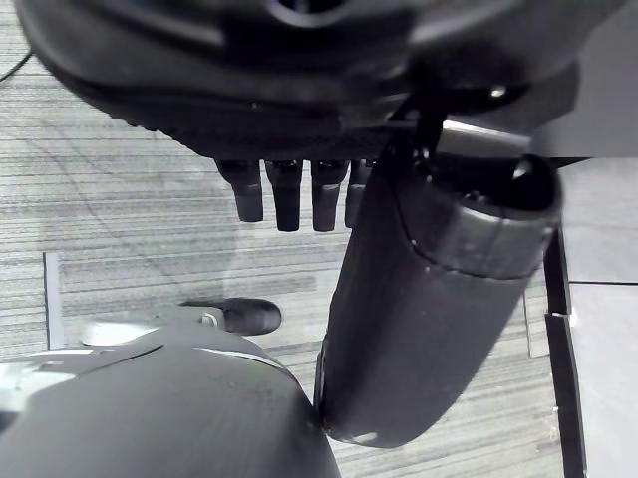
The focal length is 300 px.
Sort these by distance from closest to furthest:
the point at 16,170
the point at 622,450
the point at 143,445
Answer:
the point at 143,445, the point at 16,170, the point at 622,450

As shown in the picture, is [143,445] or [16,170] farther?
[16,170]

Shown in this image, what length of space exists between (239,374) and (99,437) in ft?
0.189

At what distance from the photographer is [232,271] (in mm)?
571

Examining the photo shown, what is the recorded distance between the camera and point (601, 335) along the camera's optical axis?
0.673 meters

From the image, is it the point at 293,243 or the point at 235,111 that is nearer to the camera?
the point at 235,111

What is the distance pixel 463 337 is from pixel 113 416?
0.339ft

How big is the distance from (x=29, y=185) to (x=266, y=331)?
0.484 meters

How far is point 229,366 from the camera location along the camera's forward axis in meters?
0.140

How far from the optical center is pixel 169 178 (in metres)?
0.560

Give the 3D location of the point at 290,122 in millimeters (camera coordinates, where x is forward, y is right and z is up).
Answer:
(55, -8, 24)

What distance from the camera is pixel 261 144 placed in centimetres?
6.9

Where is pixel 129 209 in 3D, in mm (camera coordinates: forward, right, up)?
(545, -369, 79)

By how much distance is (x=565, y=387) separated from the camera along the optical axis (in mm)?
688

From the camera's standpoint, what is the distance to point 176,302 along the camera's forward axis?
552 mm

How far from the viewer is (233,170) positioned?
118mm

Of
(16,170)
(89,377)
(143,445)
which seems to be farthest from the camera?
(16,170)

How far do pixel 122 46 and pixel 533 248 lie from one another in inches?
2.45

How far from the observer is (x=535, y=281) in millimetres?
683

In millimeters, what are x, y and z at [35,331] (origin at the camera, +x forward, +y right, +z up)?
(511, -509, -132)

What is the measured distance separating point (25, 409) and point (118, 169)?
577 mm

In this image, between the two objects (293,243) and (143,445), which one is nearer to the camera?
(143,445)

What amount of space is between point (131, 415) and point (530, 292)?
0.775 meters
